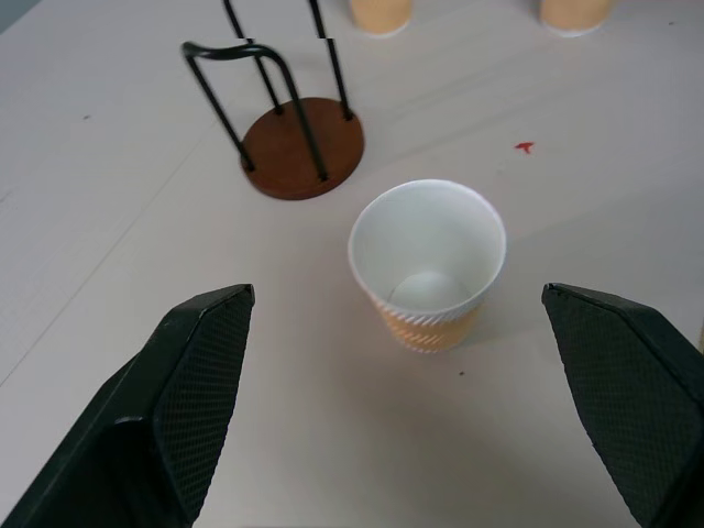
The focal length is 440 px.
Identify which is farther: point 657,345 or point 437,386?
point 437,386

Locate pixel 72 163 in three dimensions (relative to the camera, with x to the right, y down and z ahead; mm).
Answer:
(-273, -100, 417)

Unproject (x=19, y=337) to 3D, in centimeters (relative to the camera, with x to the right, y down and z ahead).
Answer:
(-26.2, 5.6, 33.7)

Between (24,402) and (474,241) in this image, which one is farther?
(24,402)

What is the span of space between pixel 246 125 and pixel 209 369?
0.351m

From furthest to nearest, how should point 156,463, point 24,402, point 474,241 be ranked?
point 24,402, point 474,241, point 156,463

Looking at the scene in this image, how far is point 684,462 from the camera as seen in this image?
0.061 meters

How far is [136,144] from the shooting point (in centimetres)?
40.9

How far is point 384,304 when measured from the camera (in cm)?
20.2

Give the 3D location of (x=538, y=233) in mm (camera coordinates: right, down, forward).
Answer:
(124, -21, 287)

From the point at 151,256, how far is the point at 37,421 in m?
0.139

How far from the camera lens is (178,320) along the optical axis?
7.5 cm

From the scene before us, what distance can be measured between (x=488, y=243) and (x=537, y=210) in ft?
0.325

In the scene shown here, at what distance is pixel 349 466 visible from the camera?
0.788ft

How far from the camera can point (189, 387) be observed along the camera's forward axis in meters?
0.067

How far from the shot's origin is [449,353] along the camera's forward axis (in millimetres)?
263

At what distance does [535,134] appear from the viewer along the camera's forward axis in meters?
0.323

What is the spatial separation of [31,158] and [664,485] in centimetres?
54.4

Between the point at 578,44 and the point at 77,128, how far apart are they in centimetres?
47.9

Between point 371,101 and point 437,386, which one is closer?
point 437,386

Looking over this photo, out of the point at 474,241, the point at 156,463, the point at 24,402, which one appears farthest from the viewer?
the point at 24,402

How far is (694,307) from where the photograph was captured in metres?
0.246

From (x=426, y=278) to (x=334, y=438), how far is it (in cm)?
11.0
